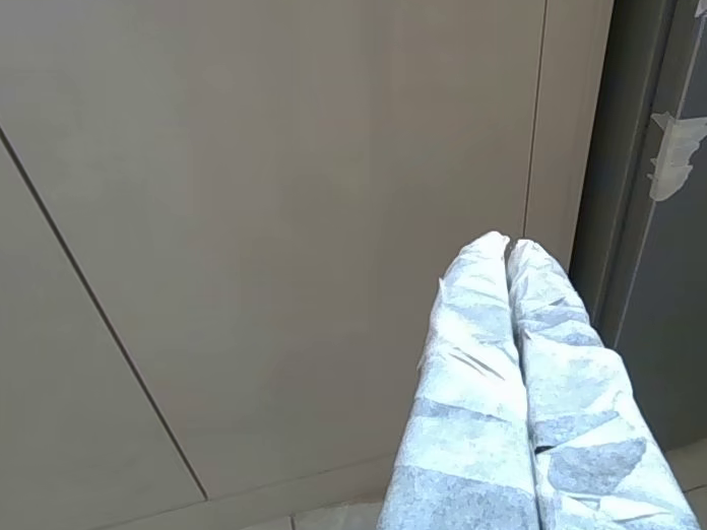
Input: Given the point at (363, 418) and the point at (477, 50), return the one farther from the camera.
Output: The point at (363, 418) sits farther back.
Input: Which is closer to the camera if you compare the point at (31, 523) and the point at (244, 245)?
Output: The point at (244, 245), it seems.
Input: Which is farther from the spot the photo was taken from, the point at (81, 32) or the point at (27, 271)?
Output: The point at (27, 271) is more distant.
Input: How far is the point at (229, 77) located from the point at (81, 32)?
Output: That's roughly 10.2 cm.
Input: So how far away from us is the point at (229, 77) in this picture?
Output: 54.4 cm or so.
